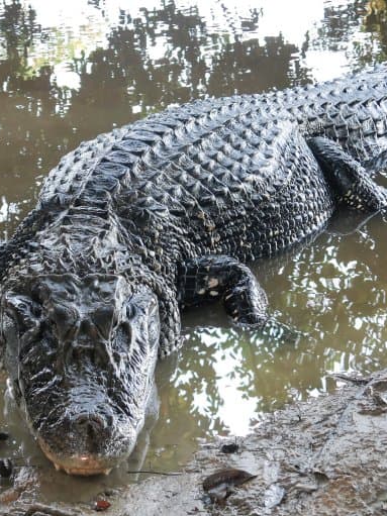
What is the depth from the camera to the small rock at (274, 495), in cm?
271.4
